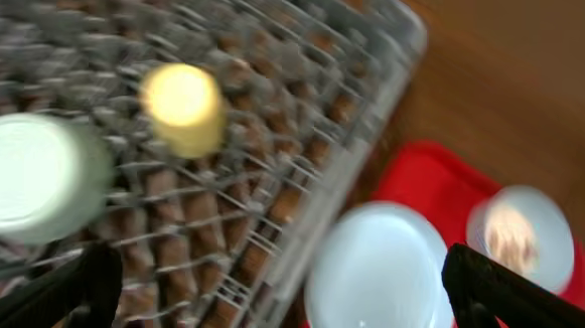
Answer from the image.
The side of the image the yellow cup must move toward to reach the mint bowl at (25,178) is the left.
the on-screen vertical direction for getting the mint bowl at (25,178) to the yellow cup is up
